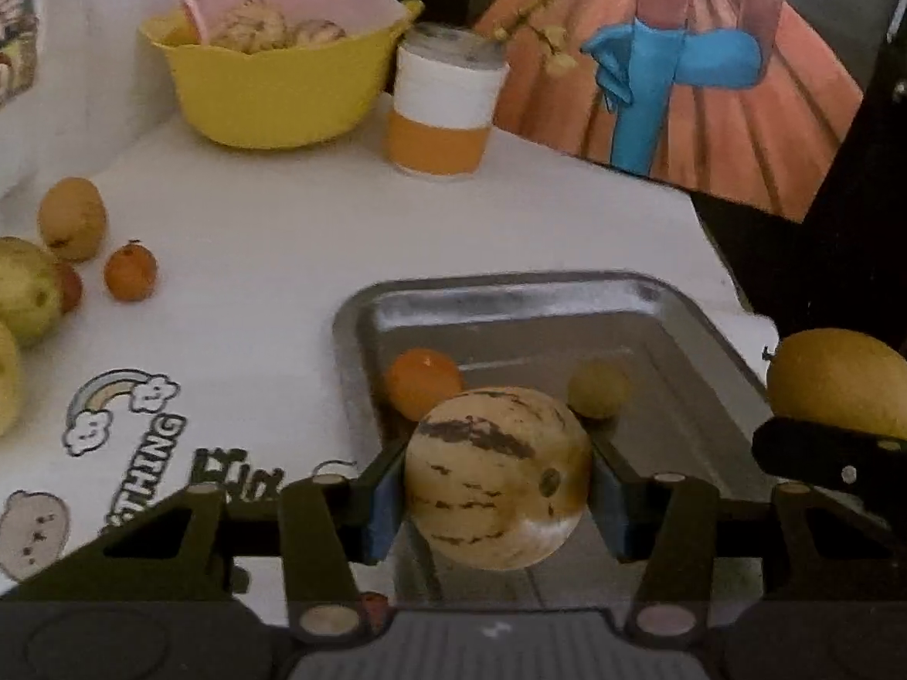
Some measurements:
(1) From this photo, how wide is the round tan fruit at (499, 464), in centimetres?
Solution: 4.3 centimetres
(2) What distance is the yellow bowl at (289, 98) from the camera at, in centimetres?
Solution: 35.0 centimetres
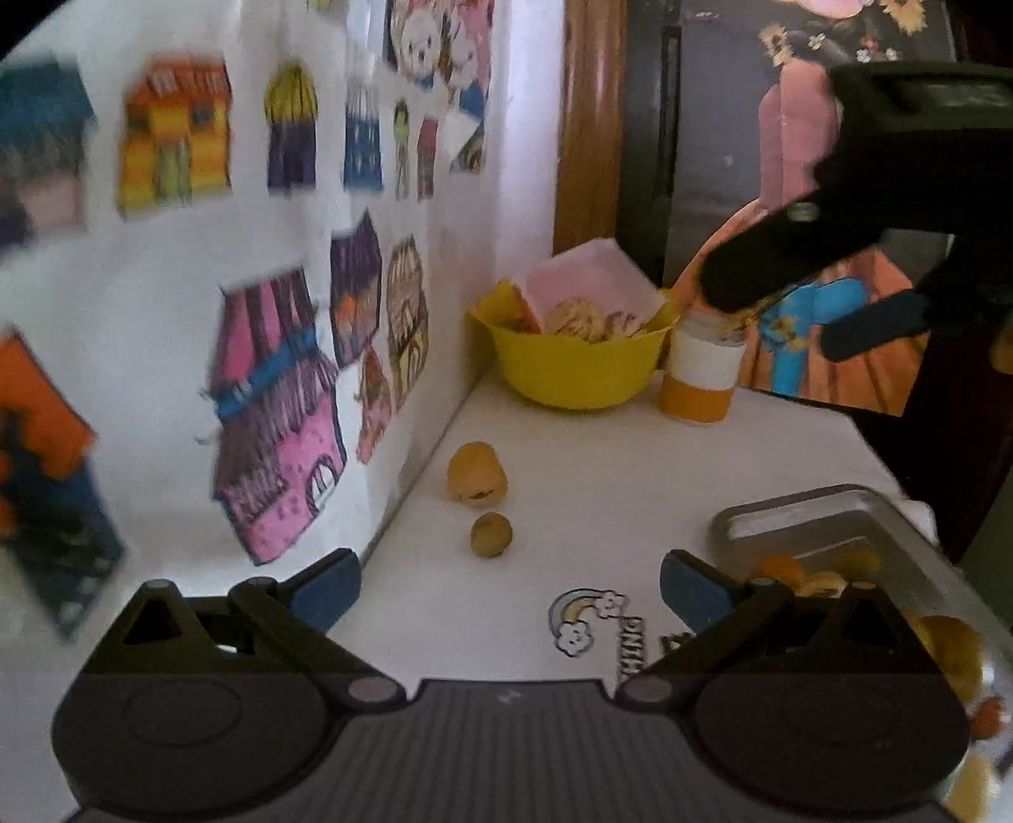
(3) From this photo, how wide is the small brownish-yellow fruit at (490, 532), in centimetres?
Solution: 2.6 centimetres
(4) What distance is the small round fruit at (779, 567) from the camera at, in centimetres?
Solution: 25.9 centimetres
